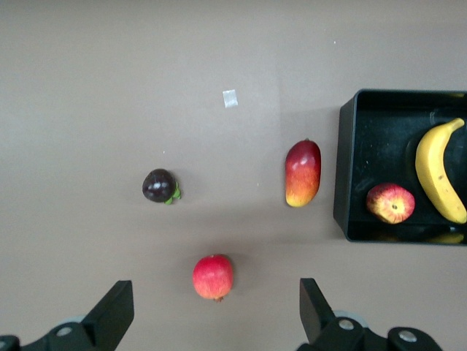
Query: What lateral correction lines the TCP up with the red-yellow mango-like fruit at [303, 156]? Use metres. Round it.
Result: 0.13 m right.
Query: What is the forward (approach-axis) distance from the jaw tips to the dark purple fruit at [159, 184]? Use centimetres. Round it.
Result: 34 cm.
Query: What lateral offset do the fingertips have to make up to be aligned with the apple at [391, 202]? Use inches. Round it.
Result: 11 in right.
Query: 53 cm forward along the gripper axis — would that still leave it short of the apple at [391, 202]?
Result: No.
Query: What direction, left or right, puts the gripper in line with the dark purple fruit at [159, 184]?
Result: Left.
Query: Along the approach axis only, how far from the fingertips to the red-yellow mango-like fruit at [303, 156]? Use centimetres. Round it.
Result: 33 cm.
